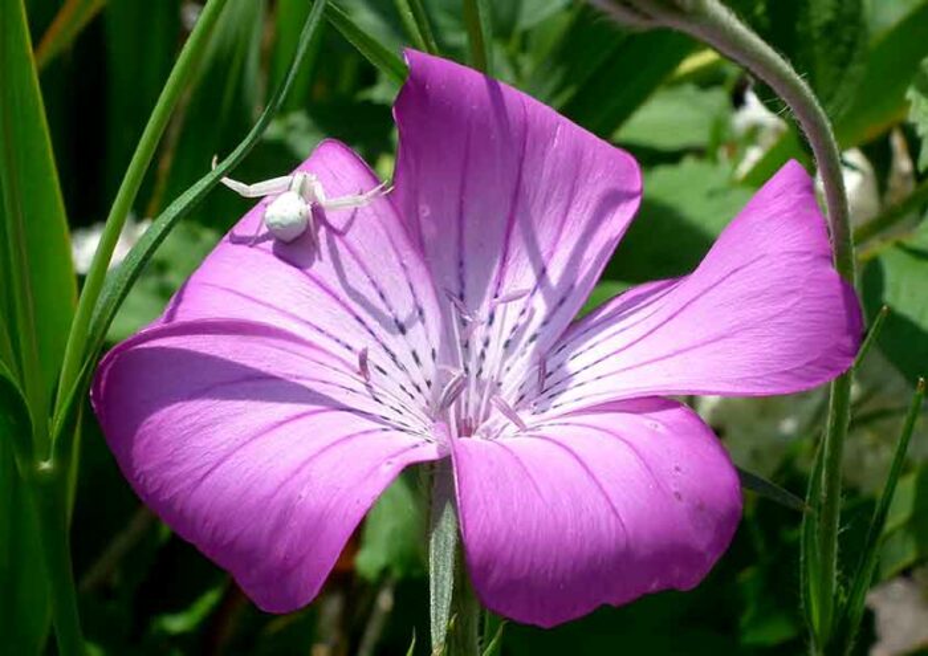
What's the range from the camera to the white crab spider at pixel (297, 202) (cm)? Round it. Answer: roughly 14 centimeters
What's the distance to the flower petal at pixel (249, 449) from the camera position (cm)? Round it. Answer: roughly 13 centimeters
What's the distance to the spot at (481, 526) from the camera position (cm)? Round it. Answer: roughly 12 centimeters
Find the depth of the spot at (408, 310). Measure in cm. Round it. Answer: roughly 15 centimeters
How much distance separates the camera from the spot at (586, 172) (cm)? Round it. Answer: roughly 14 centimeters
